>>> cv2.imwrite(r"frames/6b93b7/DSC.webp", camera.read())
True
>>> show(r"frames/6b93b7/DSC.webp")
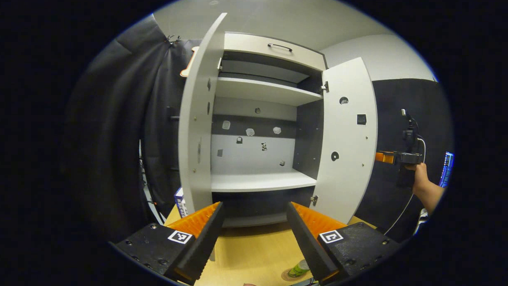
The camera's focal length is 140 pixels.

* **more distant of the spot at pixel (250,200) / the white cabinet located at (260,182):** spot at pixel (250,200)
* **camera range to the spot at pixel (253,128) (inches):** 28.3
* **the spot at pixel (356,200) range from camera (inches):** 11.3
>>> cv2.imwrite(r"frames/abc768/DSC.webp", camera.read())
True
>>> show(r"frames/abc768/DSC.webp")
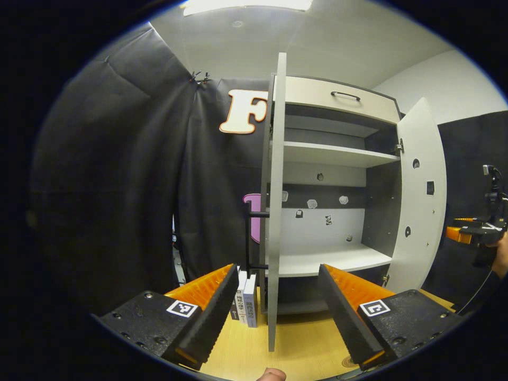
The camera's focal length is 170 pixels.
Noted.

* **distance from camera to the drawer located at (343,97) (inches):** 17.0
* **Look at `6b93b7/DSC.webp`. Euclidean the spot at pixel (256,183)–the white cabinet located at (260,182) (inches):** 0.8
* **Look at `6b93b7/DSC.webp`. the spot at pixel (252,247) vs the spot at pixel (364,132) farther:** spot at pixel (252,247)
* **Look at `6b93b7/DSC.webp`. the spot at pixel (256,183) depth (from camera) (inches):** 20.3
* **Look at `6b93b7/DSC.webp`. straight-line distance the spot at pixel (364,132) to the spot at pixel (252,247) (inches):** 26.4
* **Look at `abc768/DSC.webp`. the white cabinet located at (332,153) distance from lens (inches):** 20.6
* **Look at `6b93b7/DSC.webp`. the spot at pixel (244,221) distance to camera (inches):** 18.6
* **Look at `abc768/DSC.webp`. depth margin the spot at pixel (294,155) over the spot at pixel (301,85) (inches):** 5.7
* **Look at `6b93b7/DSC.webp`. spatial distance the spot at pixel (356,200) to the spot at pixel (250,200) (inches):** 21.3
